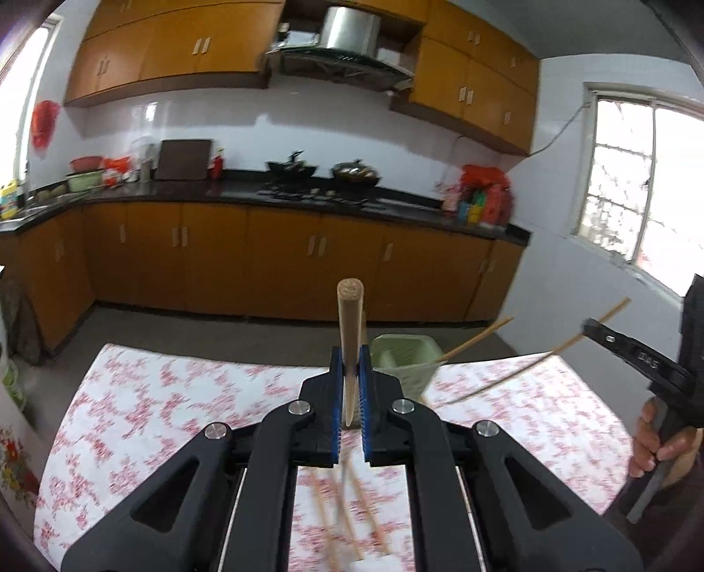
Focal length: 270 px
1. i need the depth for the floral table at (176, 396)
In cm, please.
Approximately 35.0 cm.
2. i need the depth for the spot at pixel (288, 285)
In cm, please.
Approximately 152.7 cm.
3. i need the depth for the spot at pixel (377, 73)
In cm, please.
Approximately 125.1 cm.
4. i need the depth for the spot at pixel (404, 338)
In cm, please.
Approximately 39.3 cm.
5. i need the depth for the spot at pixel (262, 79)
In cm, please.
Approximately 124.6 cm.
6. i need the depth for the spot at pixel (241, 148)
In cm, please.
Approximately 159.9 cm.
